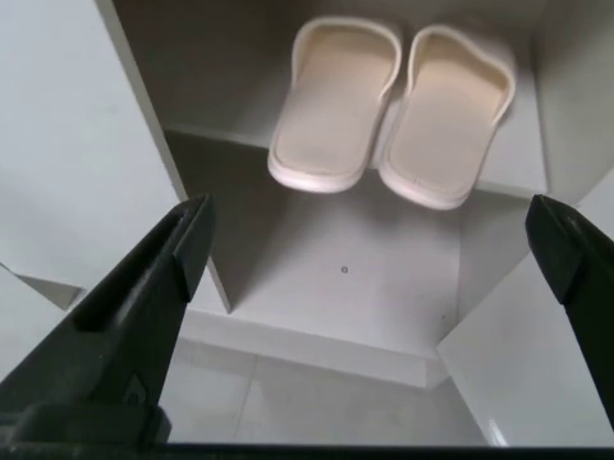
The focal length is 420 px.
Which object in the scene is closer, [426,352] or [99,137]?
[99,137]

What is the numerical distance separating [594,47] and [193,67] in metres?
0.312

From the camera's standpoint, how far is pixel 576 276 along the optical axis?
96 millimetres

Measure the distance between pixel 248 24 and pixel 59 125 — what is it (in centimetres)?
22.6

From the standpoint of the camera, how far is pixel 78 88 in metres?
0.206

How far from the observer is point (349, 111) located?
0.302 metres

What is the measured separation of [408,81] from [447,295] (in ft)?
0.815

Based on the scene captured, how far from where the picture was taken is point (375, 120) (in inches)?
11.70

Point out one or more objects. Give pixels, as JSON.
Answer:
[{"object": "bottom shelf", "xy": [337, 276]}]

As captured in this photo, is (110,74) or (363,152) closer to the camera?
(110,74)

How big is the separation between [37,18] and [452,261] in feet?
1.356

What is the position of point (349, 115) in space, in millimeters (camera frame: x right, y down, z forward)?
(31, -82, 300)

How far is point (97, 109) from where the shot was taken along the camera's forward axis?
0.708ft

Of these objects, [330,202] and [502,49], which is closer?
[502,49]

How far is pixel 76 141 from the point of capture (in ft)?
0.813

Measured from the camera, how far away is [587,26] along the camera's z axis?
0.263m

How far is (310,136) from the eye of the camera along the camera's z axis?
0.964 feet

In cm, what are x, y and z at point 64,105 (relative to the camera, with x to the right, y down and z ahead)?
(-12.1, -6.2, 22.0)
